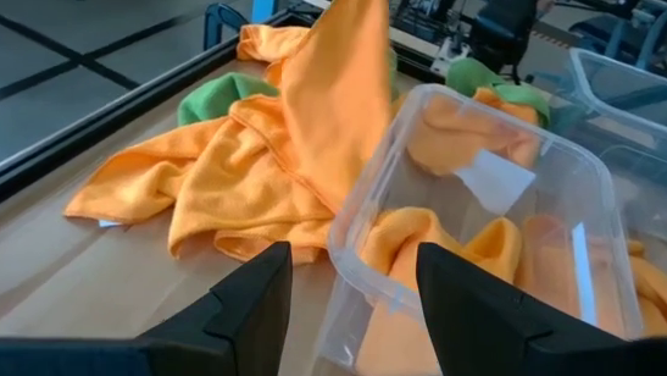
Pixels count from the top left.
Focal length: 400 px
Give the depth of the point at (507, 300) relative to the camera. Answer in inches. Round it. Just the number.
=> 3
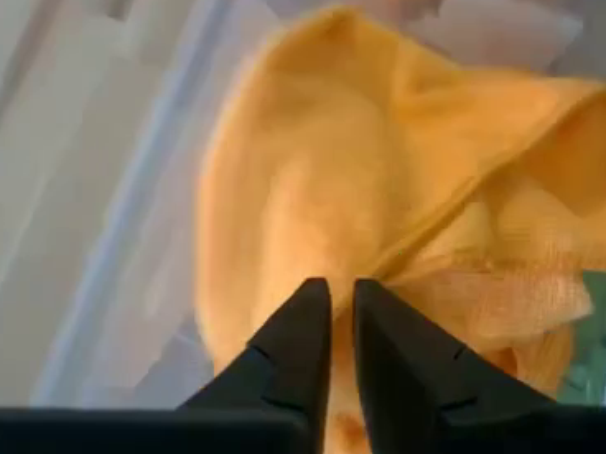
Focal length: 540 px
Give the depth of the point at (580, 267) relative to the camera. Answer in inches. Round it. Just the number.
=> 7
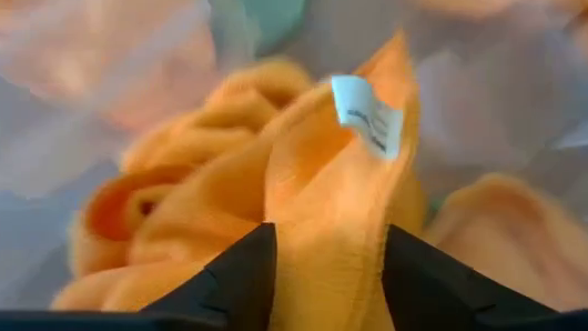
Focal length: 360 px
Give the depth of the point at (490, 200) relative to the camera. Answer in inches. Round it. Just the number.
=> 9
